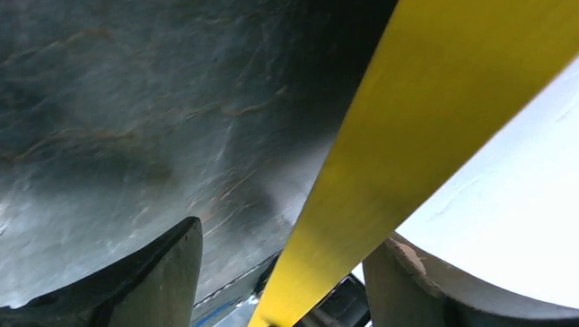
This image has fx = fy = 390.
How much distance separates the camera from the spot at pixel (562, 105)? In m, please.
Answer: 0.675 meters
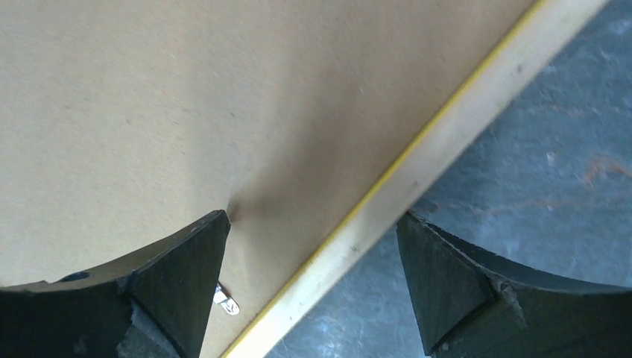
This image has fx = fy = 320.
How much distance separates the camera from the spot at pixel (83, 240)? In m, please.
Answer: 0.188 meters
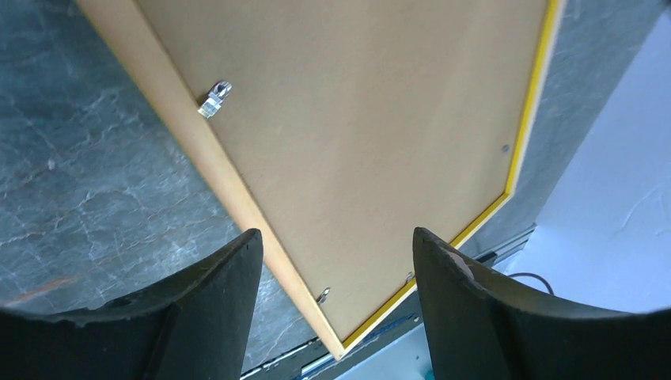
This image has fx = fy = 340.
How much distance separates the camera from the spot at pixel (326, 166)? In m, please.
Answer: 0.238 meters
